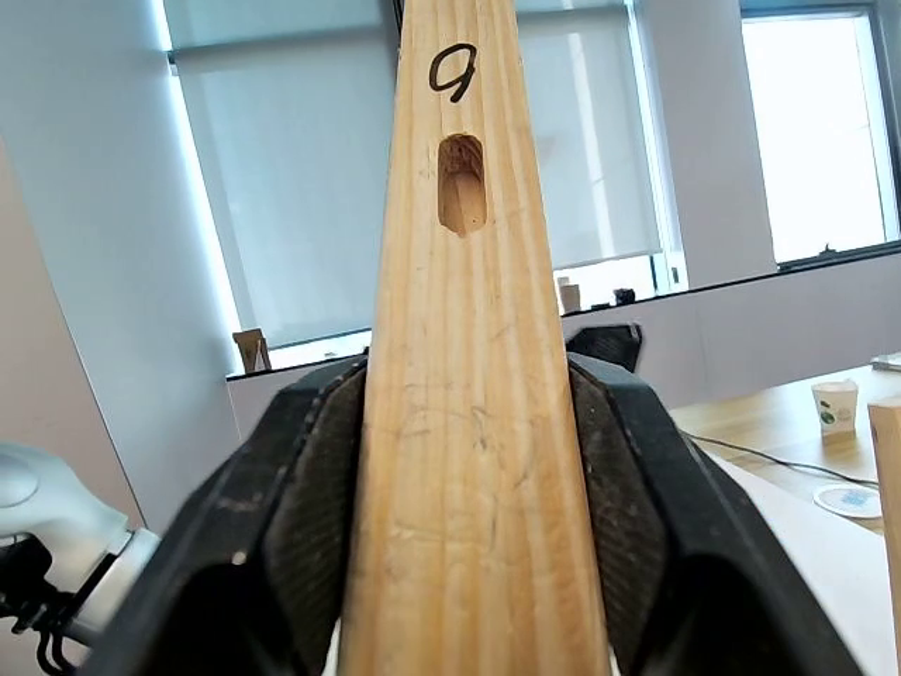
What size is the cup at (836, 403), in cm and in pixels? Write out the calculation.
True size ≈ 9.1 cm
Edge pixels: (834, 382), (840, 431)
Apparent size = √((840 - 834)² + (431 - 382)²) = 49 px
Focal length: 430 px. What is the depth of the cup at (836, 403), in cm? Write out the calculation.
Depth = focal length × true size / apparent size = 430 × 9.1 / 49 = 79.9 cm
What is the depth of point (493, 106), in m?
0.103
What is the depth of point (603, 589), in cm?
6.6
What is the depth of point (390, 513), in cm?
7.0
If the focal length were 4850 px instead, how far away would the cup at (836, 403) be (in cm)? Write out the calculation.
Depth = focal length × true size / apparent size = 4850 × 9.1 / 49 = 900.7 cm
